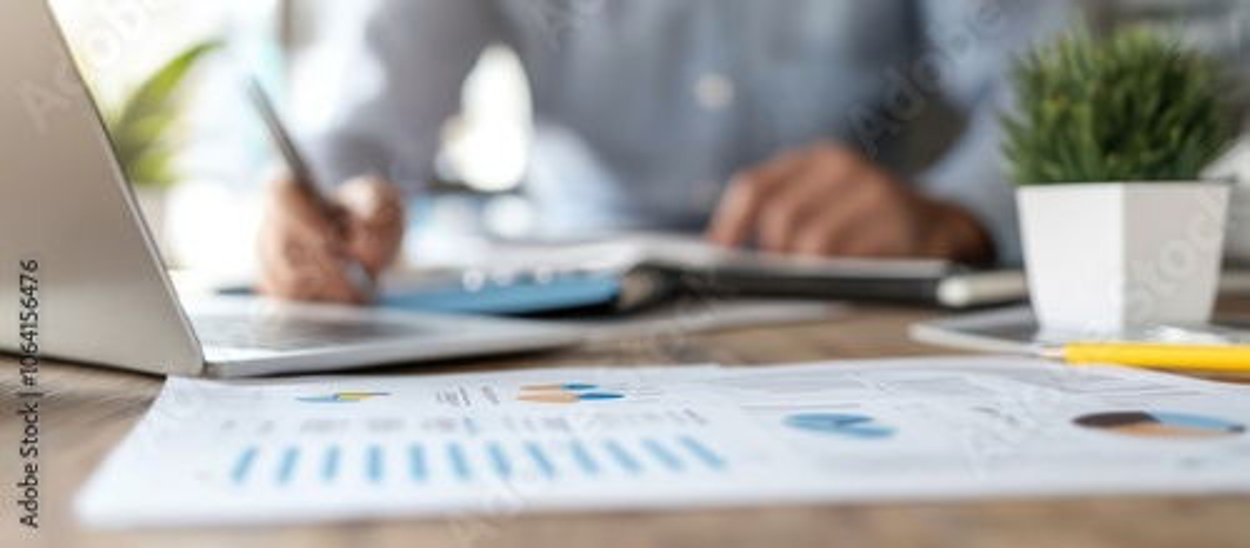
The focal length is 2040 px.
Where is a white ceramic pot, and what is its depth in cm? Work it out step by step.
Location: (1123, 253)
Opposite edges: (1026, 258), (1223, 246)
Span in the image = √((1223 - 1026)² + (258 - 246)²) = 197 px
Real span ≈ 8.6 cm
Distance = focal length × real span / span in the image = 2040 × 8.6 / 197 = 89.1 cm
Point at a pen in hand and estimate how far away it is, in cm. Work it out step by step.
Location: (311, 188)
Opposite edges: (251, 78), (373, 299)
Span in the image = √((373 - 251)² + (299 - 78)²) = 252 px
Real span ≈ 13.4 cm
Distance = focal length × real span / span in the image = 2040 × 13.4 / 252 = 108.5 cm
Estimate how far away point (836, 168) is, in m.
1.477
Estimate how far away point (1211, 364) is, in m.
0.759
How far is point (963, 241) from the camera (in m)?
1.395
